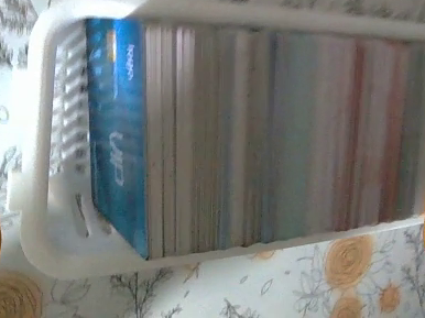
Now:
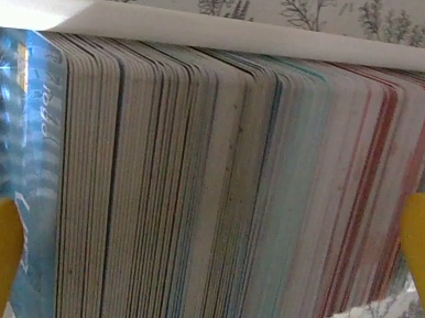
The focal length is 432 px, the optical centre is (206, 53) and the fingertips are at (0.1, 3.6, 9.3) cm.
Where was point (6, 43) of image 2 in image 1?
[95, 38]
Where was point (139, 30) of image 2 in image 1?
[180, 13]
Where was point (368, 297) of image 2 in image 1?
[378, 217]
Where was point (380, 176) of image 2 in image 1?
[366, 109]
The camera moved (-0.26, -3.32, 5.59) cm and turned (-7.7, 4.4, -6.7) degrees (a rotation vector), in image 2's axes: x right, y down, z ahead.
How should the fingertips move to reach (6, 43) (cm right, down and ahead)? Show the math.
In image 1: (95, 38)
Lens distortion: small
With the camera's turn undone = (95, 38) rotated by (7.7, -4.4, 6.7) degrees = (63, -37)
Disparity in y = -37 - 43 = -80 px
Pixels from centre = -37 - 53 = -90 px
Depth = (focal length * move down - pixels from centre * move ahead) / disparity = (432 * (-3.32) - (-90) * 5.59) / (-80) = (-1434.24 - (-503.1)) / (-80) = -931.14 / (-80) = 11.6 cm
Right of the camera = (x - centre x) * depth / focal length = (6 - 206) * 11.6 / 432 = -5.4 cm
Down from the camera = (y - centre y) * depth / focal length = (43 - 53) * 11.6 / 432 = -0.3 cm
Offset = (right, down, depth) - fingertips = (-5.4, -0.3, 11.6) - (0.1, 3.6, 9.3) = (-5.5, -3.9, 2.3) cm
Is that point where the fingertips would close? no
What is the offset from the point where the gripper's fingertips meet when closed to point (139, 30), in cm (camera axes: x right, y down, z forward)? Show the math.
In image 1: (180, 13)
Lens distortion: small
With the camera's turn undone = (180, 13) rotated by (7.7, -4.4, 6.7) degrees = (154, -52)
Disparity in y = -52 - 30 = -82 px
Pixels from centre = -52 - 53 = -105 px
Depth = (focal length * move down - pixels from centre * move ahead) / disparity = (432 * (-3.32) - (-105) * 5.59) / (-82) = (-1434.24 - (-586.95)) / (-82) = -847.29 / (-82) = 10.3 cm
Right of the camera = (x - centre x) * depth / focal length = (139 - 206) * 10.3 / 432 = -1.6 cm
Down from the camera = (y - centre y) * depth / focal length = (30 - 53) * 10.3 / 432 = -0.5 cm
Offset = (right, down, depth) - fingertips = (-1.6, -0.5, 10.3) - (0.1, 3.6, 9.3) = (-1.7, -4.1, 1.0) cm
Is that point where the fingertips would close? no
